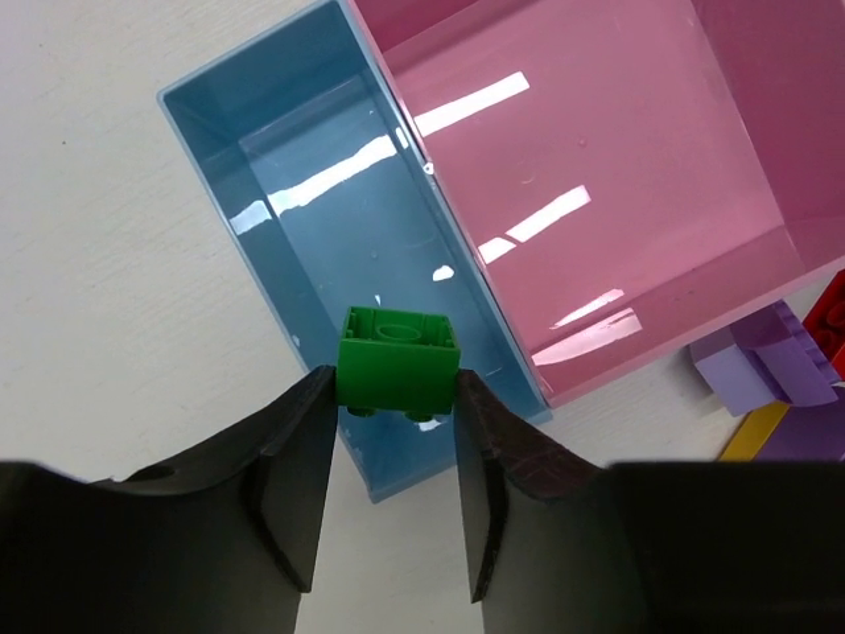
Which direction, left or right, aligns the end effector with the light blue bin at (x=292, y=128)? Left, as far as I can tell.
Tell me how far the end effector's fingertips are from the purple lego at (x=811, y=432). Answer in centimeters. About 18.9 cm from the purple lego at (x=811, y=432).
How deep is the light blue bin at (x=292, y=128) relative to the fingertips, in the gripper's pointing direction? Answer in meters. Roughly 0.145 m ahead of the tips.
